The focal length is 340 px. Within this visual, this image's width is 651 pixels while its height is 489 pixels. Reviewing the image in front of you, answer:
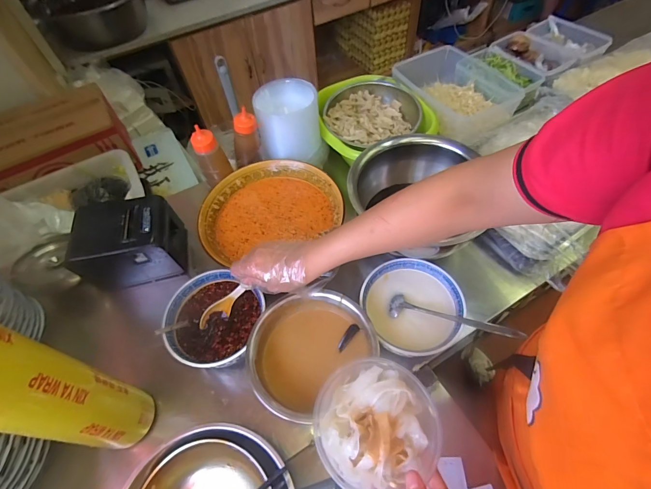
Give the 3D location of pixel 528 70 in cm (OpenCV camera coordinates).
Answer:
(56.9, -48.8, 94.3)

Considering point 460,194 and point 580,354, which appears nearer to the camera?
point 580,354

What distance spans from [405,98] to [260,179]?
17.56 inches

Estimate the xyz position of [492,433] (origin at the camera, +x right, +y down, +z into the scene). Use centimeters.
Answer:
(31.5, 35.6, 63.4)

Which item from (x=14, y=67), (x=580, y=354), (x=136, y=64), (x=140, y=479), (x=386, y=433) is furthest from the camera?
(x=136, y=64)

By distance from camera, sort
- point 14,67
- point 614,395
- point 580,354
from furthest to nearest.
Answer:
1. point 14,67
2. point 580,354
3. point 614,395

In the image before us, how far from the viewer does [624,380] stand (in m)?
0.212

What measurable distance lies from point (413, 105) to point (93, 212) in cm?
78.3

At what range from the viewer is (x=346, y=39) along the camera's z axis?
2.376m

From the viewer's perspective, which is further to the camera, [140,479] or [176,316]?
[176,316]

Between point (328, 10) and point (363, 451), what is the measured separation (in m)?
2.055

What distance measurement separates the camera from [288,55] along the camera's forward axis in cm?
190.7

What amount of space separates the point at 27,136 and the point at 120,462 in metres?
0.921

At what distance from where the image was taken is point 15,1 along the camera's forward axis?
3.971 feet

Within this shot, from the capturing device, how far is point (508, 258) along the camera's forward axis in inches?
27.60

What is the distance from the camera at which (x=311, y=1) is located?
5.634 ft

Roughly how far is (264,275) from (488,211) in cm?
31.3

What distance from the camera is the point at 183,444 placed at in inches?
19.44

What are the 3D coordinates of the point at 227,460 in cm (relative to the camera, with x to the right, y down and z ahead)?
(-14.7, 32.3, 50.5)

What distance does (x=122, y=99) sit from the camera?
4.194 ft

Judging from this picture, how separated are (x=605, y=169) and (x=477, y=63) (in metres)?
0.875

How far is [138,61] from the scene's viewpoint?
1.668 m

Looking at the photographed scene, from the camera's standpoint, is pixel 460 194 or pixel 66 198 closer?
pixel 460 194
